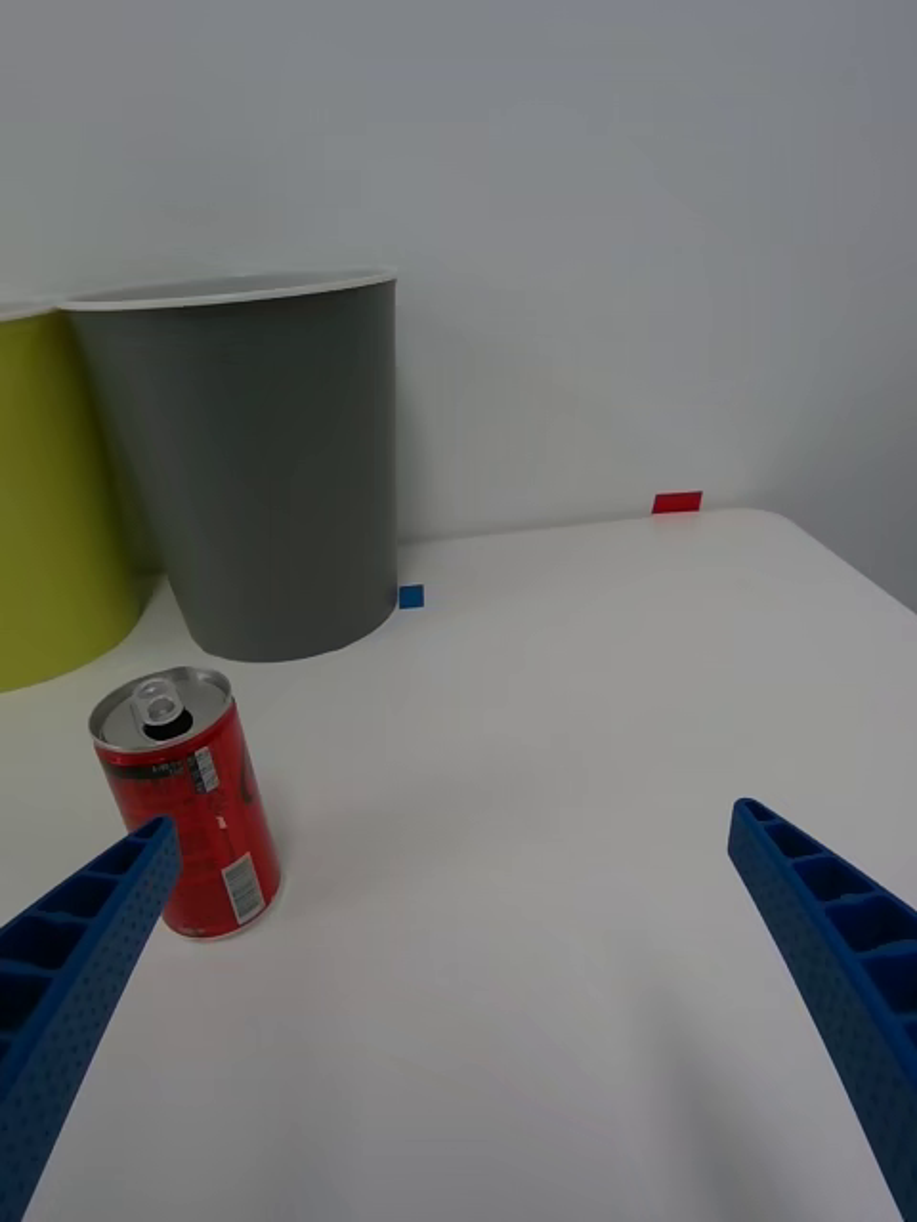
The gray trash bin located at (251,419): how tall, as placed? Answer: 22.8 centimeters
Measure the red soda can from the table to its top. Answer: 10.3 centimeters
